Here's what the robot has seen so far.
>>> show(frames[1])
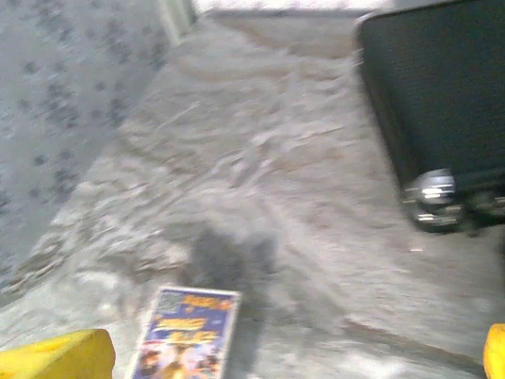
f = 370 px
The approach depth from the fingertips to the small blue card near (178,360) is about 95 mm.
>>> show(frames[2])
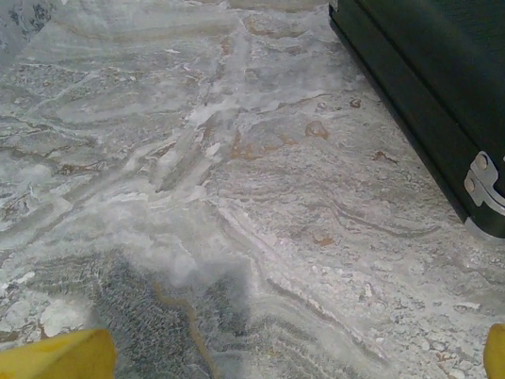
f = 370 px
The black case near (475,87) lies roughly 119 mm from the fingertips.
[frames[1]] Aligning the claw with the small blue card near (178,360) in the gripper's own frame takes 72 mm left and 110 mm down.
